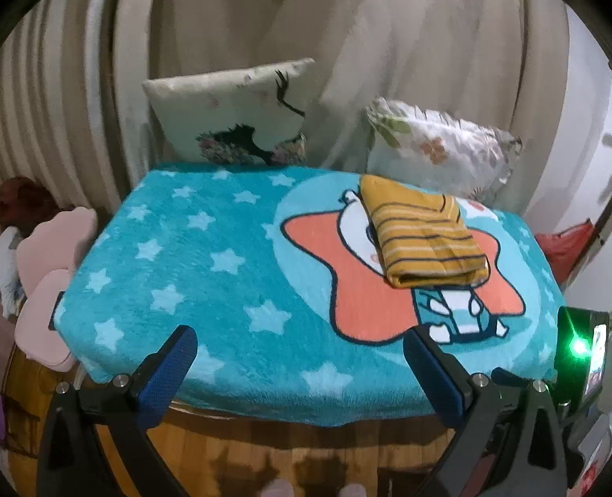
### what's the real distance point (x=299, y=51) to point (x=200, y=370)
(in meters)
~0.620 m

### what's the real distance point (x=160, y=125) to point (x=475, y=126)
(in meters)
~0.853 m

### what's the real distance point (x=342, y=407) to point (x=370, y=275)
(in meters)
~0.206 m

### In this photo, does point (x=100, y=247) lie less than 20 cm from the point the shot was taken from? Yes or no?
No

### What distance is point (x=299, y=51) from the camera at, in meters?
~0.412 m

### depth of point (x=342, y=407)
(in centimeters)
~26.5 cm

